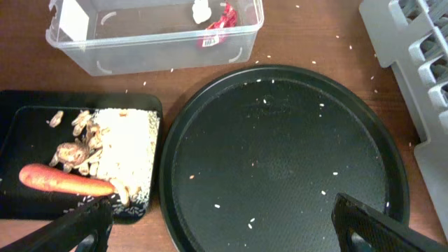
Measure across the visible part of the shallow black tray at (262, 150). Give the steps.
Actual size ≈ 36.1 cm
Opposite edges: (162, 158), (400, 158)
Size in pixels = 400 - 162 = 238 px
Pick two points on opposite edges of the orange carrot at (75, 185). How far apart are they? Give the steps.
Actual size ≈ 12.3 cm
Opposite edges: (20, 172), (109, 194)
Size in pixels = sqrt((109 - 20)^2 + (194 - 172)^2) = 92 px
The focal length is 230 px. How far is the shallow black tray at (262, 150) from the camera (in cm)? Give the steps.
Depth = focal length * actual size / size in pixels = 230 * 36.1 / 238 = 34.9 cm
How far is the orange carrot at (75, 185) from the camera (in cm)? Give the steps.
Depth = focal length * actual size / size in pixels = 230 * 12.3 / 92 = 30.8 cm
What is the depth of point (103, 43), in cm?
31.6
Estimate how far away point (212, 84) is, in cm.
38.1
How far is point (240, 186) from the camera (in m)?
0.342
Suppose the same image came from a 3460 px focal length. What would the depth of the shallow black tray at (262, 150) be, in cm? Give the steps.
Depth = focal length * actual size / size in pixels = 3460 * 36.1 / 238 = 524.8 cm
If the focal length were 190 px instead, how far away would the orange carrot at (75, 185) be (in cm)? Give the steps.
Depth = focal length * actual size / size in pixels = 190 * 12.3 / 92 = 25.4 cm
